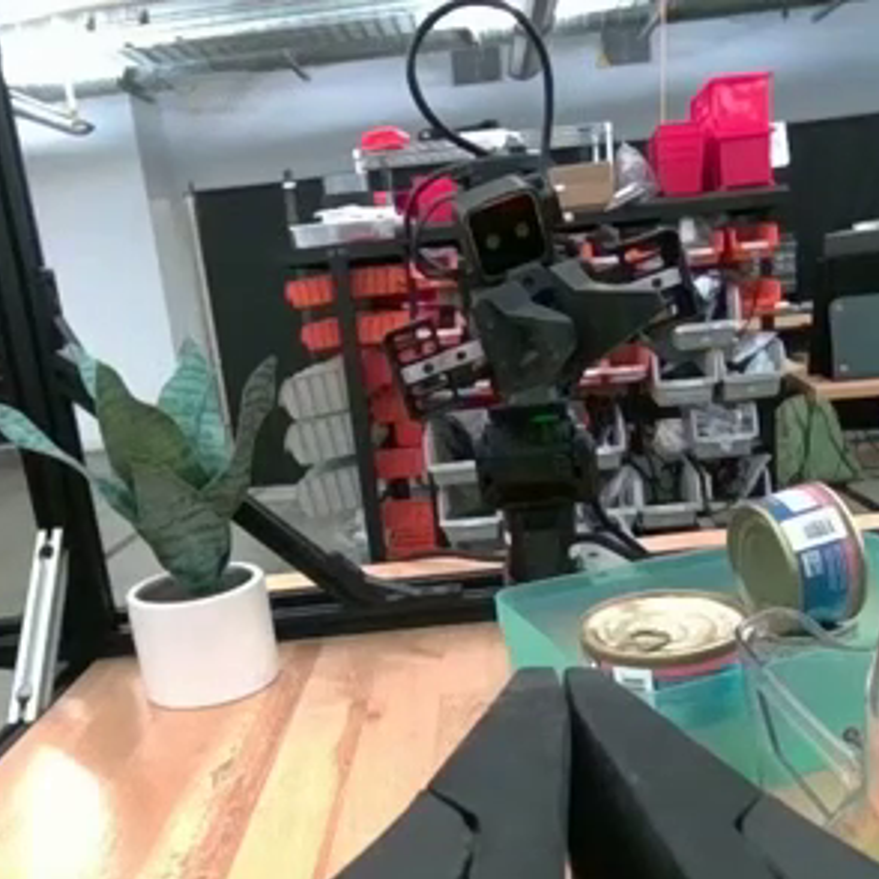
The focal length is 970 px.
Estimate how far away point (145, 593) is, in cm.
66.6
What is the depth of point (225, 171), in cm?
463.2
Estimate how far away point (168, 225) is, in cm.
466.7
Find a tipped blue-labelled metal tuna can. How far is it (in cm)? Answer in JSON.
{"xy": [799, 551], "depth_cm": 49.7}
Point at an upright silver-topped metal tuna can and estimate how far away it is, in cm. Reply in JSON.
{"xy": [662, 635], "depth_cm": 46.4}
